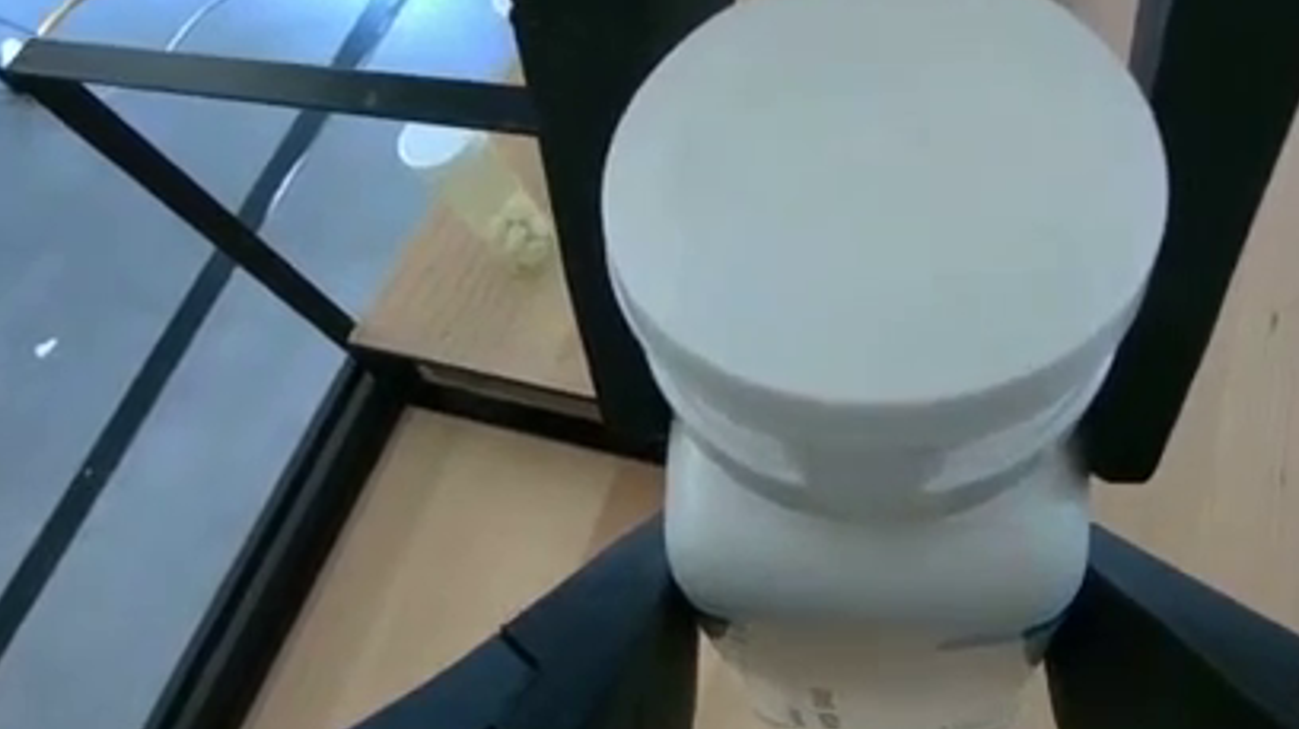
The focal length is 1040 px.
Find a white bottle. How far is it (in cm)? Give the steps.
Pixel: (880, 351)
Opposite edges: (617, 287), (1095, 397)
Size in the image = √((1095 − 617)² + (397 − 287)²) = 490 px
Physical size ≈ 3.3 cm
Depth = focal length × physical size / size in the image = 1040 × 3.3 / 490 = 7.0 cm
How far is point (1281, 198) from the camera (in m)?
0.36
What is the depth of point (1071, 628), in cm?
9.6
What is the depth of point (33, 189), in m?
1.93
